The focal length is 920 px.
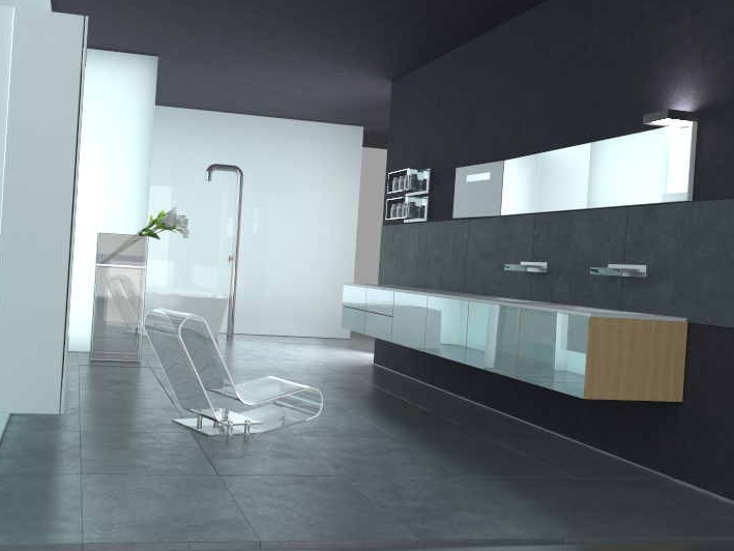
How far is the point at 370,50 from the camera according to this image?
34.8 ft

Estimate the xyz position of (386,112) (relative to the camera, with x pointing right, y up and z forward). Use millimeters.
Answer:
(310, 2612, 14744)

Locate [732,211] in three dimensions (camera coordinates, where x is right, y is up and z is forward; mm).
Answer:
(2273, 398, 5901)

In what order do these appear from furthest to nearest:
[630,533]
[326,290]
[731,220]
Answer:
1. [326,290]
2. [731,220]
3. [630,533]

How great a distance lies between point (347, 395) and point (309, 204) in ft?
23.9

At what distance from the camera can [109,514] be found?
14.5ft

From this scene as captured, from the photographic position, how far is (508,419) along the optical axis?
8.36 m

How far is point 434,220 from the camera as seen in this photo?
1063cm

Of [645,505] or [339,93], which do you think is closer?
[645,505]

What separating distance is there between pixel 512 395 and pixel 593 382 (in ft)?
8.34

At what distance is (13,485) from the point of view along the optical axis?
15.7ft

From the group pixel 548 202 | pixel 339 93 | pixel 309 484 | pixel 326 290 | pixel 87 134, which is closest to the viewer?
pixel 309 484

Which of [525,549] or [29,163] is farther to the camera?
[29,163]

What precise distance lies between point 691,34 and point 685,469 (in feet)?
9.61

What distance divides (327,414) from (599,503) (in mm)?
2966

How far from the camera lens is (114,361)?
10504mm

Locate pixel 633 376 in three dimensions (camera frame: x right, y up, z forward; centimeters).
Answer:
(173, -66, 614)

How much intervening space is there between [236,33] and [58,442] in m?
5.68

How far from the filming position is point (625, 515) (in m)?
5.23

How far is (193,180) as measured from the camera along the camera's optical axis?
1537cm

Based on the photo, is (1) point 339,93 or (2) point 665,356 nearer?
(2) point 665,356

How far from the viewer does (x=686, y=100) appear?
6.42 m

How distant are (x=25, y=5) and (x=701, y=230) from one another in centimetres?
461
